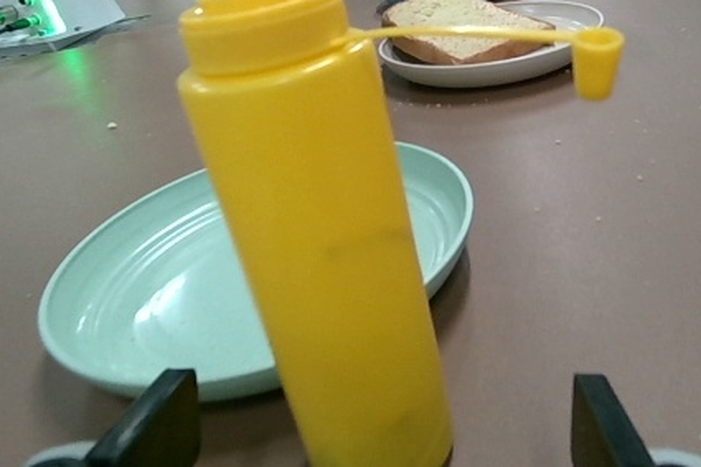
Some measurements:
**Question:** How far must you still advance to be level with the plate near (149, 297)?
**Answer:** 13.1cm.

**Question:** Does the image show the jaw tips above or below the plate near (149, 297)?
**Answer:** Below.

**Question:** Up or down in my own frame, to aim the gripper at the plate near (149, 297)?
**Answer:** Down.

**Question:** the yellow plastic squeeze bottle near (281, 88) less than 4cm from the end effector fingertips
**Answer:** Nope.

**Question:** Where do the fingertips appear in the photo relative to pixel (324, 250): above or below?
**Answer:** Below.

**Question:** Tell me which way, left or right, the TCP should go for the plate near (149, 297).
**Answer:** Left.

